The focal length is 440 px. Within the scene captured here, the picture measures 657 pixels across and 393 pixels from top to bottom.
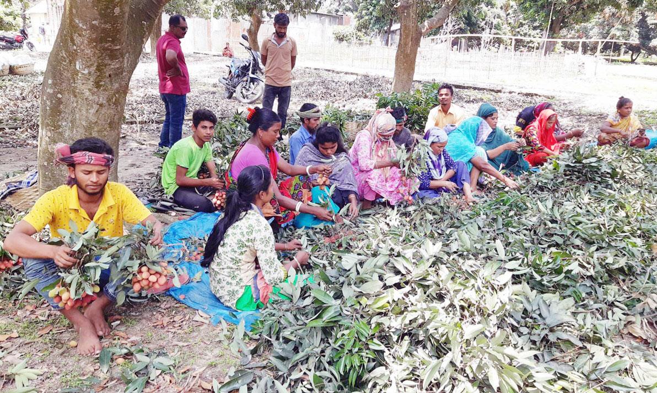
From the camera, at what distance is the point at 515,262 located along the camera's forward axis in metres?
2.45

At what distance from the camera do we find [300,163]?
12.9 feet

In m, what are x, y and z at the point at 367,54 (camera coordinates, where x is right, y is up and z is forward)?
(1.51, 5.42, 16.70)

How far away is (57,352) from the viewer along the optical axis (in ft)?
7.38

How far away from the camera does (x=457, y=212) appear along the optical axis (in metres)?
3.59

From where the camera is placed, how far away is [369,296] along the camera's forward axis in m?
2.23

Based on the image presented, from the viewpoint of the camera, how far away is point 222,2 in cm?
1335

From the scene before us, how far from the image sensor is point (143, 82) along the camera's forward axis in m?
10.8

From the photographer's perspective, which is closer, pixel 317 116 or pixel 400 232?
pixel 400 232

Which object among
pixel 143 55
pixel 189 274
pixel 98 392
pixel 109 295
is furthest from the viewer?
pixel 143 55

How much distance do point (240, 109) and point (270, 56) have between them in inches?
122

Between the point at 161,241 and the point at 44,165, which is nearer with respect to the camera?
the point at 161,241

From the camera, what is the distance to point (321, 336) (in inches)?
84.4

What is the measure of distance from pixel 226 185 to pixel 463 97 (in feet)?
26.9

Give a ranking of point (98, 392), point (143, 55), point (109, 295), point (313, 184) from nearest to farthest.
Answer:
point (98, 392)
point (109, 295)
point (313, 184)
point (143, 55)

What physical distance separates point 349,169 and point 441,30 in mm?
21968

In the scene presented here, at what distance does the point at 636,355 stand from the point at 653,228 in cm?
147

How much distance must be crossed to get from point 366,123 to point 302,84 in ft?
21.4

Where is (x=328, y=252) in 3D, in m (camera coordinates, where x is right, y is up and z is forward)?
(0.00, -0.37, 2.91)

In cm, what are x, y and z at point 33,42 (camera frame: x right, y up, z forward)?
(-1334, 695, 1972)

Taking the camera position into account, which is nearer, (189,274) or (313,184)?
(189,274)

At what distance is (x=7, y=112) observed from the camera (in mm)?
6828

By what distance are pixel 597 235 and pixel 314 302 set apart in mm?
2024
